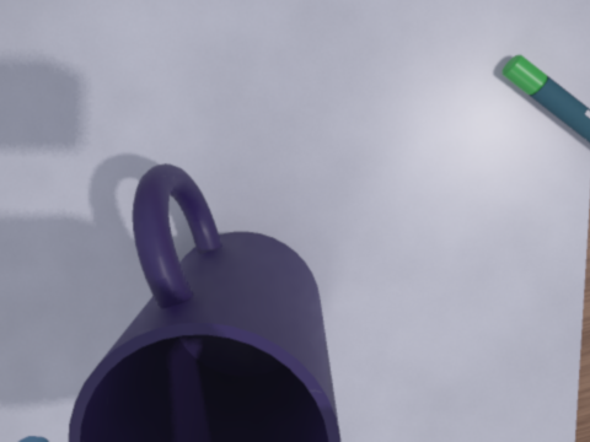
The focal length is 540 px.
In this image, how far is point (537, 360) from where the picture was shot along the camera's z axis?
243mm

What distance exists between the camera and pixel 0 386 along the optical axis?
0.245 metres

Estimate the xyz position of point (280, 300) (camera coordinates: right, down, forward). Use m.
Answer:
(-0.004, 0.024, 0.160)

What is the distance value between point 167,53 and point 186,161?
4.5 centimetres

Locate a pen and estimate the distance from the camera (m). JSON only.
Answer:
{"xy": [588, 124], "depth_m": 0.214}

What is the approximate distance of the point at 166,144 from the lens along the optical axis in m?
0.225

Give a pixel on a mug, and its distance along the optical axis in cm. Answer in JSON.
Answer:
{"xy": [212, 370], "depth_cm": 23.8}

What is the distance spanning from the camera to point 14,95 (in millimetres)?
221

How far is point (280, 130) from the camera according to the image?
0.224m

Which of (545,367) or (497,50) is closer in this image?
(497,50)

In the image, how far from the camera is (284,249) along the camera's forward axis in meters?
0.221

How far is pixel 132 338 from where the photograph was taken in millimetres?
128

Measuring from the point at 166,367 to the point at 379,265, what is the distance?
0.099 meters

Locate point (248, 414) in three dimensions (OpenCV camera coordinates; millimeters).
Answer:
(-18, 75, 208)

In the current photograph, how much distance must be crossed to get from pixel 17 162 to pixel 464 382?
0.219m

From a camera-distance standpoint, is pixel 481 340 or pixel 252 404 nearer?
pixel 252 404

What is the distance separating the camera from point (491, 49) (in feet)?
0.715

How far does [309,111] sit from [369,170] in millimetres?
35

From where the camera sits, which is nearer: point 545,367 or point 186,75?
point 186,75
